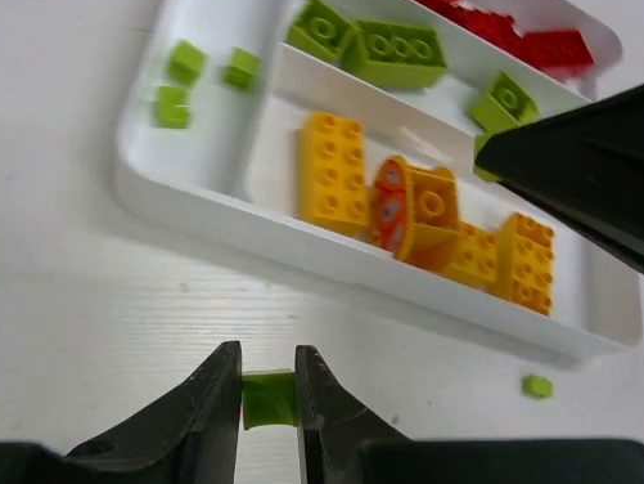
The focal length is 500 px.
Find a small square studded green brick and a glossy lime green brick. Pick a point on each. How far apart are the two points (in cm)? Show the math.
Small square studded green brick: pixel (243, 68), depth ≈ 27.0 cm
Glossy lime green brick: pixel (320, 30), depth ≈ 29.1 cm
Gap across the image ≈ 5.4 cm
Depth gap = 29.1 − 27.0 = 2.1 cm
Distance = √(gap across the image² + depth gap²) = √(5.4² + 2.1²) = 5.8 cm
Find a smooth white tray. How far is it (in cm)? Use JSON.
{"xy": [217, 180], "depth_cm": 26.4}
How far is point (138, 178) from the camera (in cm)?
20.9
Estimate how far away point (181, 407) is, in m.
0.10
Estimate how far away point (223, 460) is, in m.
0.10
